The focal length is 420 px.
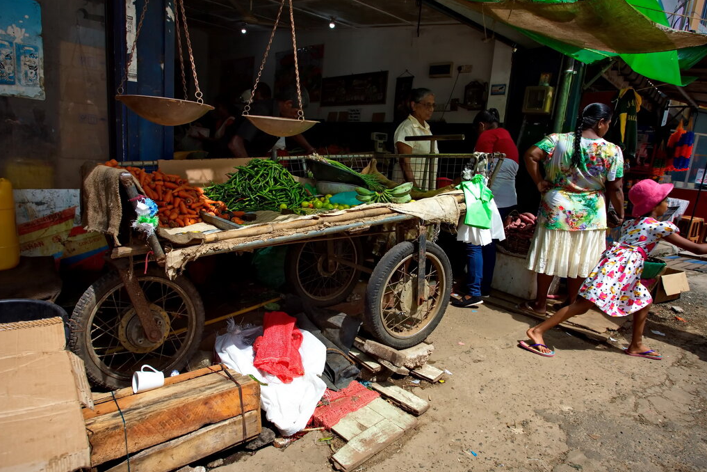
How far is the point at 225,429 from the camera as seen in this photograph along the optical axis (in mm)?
2353

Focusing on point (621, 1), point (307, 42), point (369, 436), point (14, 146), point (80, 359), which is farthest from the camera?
point (307, 42)

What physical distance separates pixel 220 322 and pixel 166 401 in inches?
63.8

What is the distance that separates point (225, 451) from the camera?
2.50 m

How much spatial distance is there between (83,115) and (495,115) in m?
4.87

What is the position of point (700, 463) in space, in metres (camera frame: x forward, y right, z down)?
(2.72, 2.20, 1.44)

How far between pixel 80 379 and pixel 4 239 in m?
1.90

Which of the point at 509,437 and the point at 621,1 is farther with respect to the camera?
the point at 621,1

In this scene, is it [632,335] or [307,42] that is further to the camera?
[307,42]

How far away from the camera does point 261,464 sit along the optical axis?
241 centimetres

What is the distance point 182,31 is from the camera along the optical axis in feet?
32.5

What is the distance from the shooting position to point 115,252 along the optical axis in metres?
2.33

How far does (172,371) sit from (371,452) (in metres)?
1.38

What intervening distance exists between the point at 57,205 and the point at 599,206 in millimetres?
5083

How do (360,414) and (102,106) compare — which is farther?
(102,106)

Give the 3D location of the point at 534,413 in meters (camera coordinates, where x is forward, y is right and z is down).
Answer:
(3.10, 1.32, 1.29)

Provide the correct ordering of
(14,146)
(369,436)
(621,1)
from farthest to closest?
(621,1) > (14,146) > (369,436)

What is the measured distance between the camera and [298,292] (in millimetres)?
4092

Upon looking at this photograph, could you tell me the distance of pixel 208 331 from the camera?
141 inches

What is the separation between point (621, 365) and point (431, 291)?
1.92 m

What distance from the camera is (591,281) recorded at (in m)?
3.98

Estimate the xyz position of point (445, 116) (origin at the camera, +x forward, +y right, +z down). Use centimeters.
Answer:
(772, 167, -217)

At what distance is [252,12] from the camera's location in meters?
7.42
